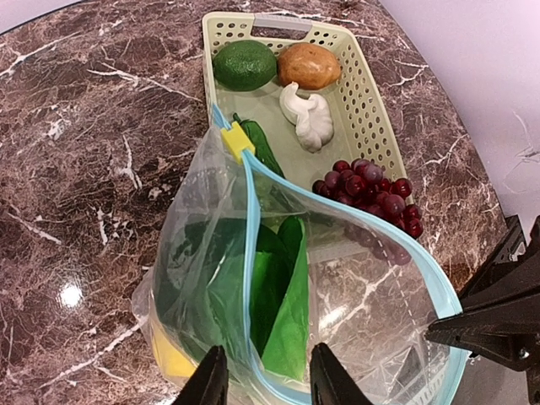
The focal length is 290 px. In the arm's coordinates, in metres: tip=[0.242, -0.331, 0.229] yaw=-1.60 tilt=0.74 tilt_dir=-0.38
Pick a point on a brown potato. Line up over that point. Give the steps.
Brown potato: at (310, 65)
Where the gripper would land: (207, 306)
Error right in the image ≈ 0.111 m
Error up in the image ≈ 0.288 m
Image right, in the arm's axes = (cos(yaw), sin(yaw)) = (cos(-1.60), sin(-1.60)) = (-0.029, -1.000)
Image up, in the arm's axes = (-sin(yaw), cos(yaw)) = (1.000, -0.029)
Move = error right · image right + error up · image up = 0.111 · (-0.029, -1.000) + 0.288 · (1.000, -0.029) = (0.285, -0.119) m
Goal = tip + move = (0.242, -0.331) + (0.285, -0.119) = (0.527, -0.450) m
Length of the move = √(0.285² + (-0.119)²) = 0.309 m
Lined up before moving (within 0.02 m)? 0.309 ≥ 0.02, so no
